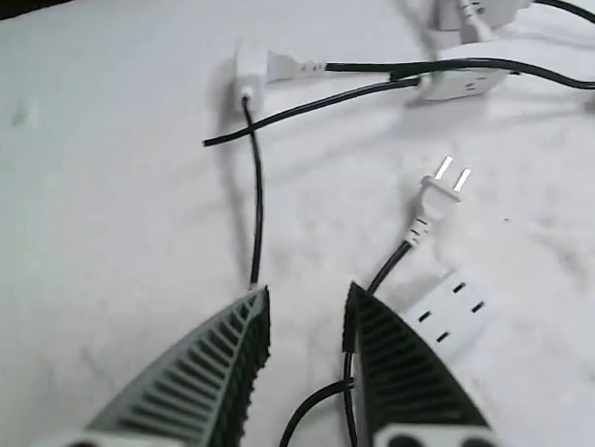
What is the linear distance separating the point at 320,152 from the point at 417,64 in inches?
2.65

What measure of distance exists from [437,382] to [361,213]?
13.7 centimetres

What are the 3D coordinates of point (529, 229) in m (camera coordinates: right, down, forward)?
(0.112, 0.003, 0.219)

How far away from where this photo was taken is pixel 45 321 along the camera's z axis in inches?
8.65

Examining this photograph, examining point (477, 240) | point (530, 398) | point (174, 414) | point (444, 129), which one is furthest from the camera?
point (444, 129)

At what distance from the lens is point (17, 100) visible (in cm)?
26.9

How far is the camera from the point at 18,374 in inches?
8.31

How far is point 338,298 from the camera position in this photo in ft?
0.696

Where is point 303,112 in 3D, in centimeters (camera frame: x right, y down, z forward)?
(0.3, -5.8, 23.0)

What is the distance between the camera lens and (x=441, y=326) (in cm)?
20.4

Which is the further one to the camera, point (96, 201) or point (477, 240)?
point (96, 201)

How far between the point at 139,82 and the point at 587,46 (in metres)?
0.261

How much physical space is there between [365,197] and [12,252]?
191 millimetres

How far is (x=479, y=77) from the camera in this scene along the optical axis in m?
0.234

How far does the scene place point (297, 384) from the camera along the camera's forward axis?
0.656 ft

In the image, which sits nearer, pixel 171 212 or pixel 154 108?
pixel 171 212

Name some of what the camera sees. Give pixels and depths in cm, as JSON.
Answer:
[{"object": "table", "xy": [101, 183], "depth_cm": 24.4}, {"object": "loose plug", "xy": [439, 187], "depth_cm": 22.4}, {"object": "socket", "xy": [453, 312], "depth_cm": 20.5}]

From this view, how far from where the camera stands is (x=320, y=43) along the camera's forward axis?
10.40 inches
